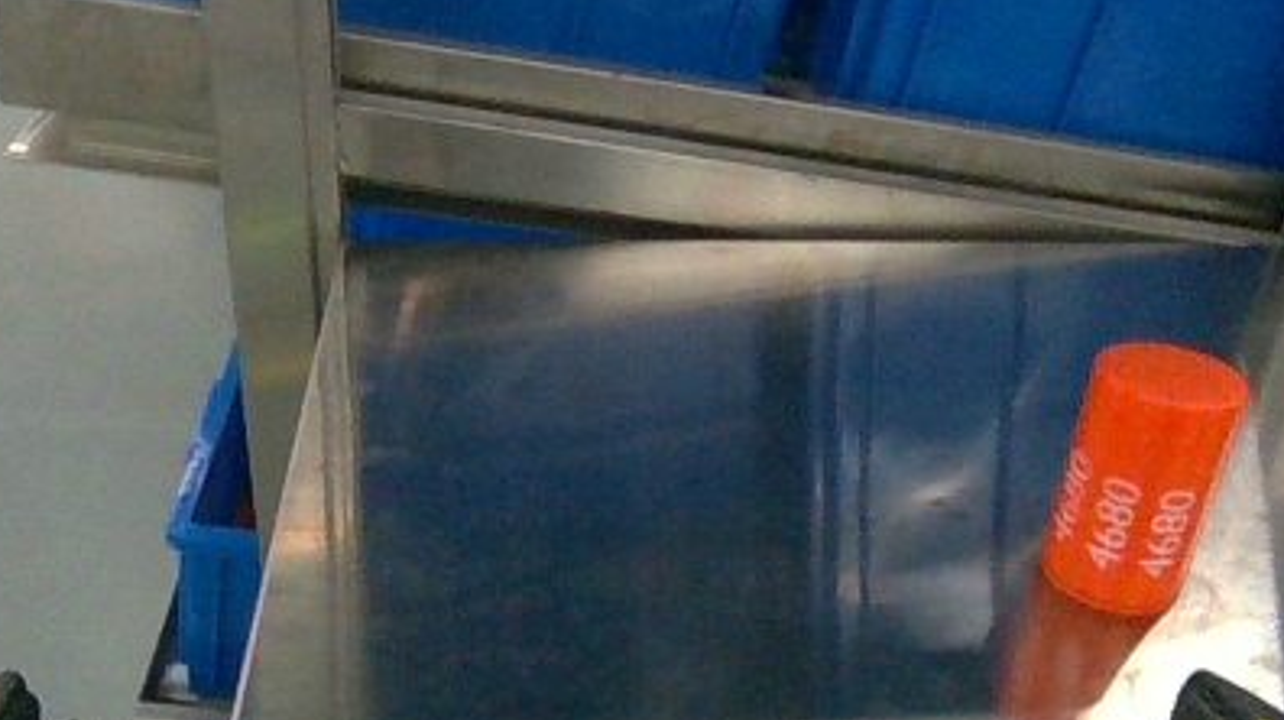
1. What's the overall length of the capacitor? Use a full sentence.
At full length, the capacitor measures close to 9.5 cm.
